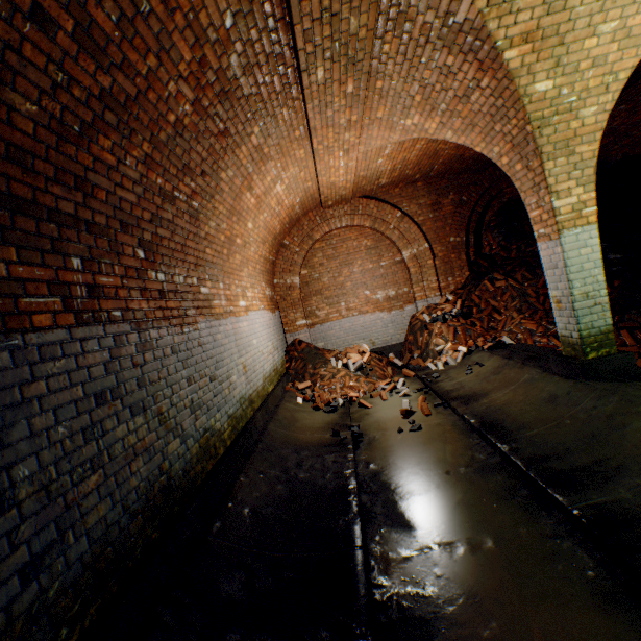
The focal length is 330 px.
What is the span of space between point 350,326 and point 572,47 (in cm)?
730

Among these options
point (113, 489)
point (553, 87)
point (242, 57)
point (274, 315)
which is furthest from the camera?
point (274, 315)

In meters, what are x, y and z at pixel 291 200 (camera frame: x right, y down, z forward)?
(-0.65, -2.70, 7.57)

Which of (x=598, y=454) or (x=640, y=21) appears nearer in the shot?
(x=598, y=454)

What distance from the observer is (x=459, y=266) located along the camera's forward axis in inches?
362

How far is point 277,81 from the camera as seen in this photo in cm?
392

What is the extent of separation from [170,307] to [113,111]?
1699mm

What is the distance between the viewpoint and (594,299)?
13.6ft

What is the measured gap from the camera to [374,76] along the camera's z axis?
4.28 meters

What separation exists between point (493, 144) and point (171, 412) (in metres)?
5.14

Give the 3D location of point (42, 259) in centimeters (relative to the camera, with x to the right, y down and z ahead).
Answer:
(-166, -37, 201)

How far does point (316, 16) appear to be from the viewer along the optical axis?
3.10 meters

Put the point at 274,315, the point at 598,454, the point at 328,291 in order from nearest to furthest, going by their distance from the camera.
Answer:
the point at 598,454 < the point at 274,315 < the point at 328,291

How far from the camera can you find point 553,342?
6.39m

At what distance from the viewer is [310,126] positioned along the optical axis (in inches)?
194

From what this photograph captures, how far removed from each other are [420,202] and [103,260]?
851 centimetres

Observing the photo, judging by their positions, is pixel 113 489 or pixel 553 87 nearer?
pixel 113 489

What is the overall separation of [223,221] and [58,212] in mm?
2997

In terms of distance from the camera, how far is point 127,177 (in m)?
2.82

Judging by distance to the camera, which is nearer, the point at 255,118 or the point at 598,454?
the point at 598,454

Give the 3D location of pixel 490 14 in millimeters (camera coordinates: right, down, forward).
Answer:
(1605, -2889, 3161)

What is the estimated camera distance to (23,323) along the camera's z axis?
1.83 m

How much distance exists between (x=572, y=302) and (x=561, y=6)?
3.07 meters
